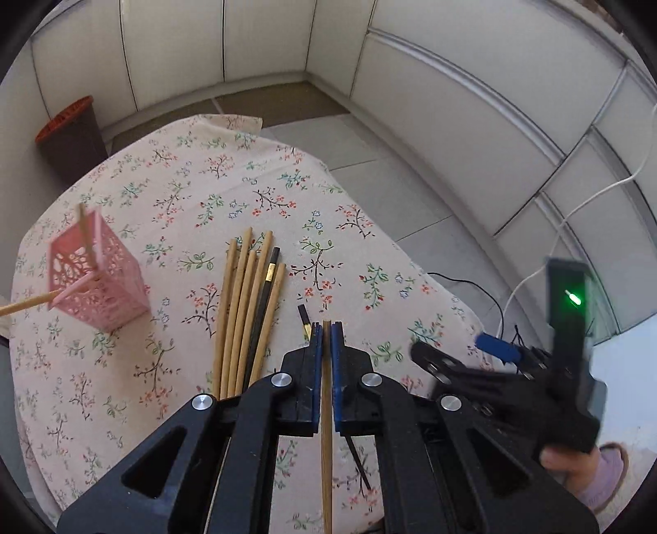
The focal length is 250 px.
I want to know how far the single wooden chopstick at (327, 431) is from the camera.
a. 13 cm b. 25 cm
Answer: a. 13 cm
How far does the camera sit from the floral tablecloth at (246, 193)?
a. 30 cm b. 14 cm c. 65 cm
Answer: a. 30 cm
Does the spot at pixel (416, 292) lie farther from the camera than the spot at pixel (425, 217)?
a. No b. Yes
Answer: a. No
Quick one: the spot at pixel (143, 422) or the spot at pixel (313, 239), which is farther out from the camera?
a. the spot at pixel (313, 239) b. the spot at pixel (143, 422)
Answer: a. the spot at pixel (313, 239)
